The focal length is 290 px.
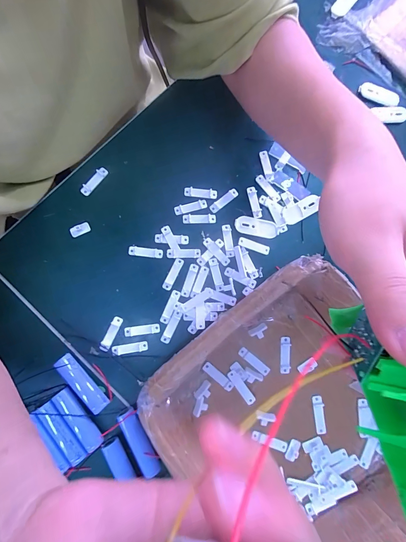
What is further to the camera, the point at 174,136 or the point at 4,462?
the point at 174,136

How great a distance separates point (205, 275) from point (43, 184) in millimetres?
207

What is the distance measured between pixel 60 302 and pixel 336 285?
0.280 metres

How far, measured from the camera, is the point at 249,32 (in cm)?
25.0

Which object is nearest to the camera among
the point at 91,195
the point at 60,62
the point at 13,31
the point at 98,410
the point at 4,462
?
the point at 4,462

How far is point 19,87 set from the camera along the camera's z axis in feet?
0.700

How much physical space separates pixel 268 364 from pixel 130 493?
206 millimetres

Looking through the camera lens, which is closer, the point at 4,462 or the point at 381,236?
the point at 381,236

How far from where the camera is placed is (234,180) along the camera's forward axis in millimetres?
335

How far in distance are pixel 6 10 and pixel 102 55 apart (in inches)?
3.05

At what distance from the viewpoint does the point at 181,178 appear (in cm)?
35.1

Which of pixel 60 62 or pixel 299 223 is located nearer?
pixel 60 62

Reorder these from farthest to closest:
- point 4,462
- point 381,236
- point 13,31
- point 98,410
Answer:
point 98,410, point 13,31, point 4,462, point 381,236

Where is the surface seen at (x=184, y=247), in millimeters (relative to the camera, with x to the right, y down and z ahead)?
(-21, -26, 318)

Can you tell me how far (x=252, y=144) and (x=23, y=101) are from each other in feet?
0.766

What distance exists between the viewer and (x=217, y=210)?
326mm

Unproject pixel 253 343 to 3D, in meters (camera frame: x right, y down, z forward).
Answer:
(0.053, 0.076, 0.302)

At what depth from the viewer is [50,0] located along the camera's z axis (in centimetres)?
18.7

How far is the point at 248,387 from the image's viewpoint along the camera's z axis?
0.294 meters

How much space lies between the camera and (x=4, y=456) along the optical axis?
0.481ft

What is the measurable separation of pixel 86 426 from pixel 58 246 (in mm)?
189

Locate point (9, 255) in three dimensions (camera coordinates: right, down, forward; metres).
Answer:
(-0.211, -0.017, 0.310)

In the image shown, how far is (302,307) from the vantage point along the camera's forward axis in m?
0.305
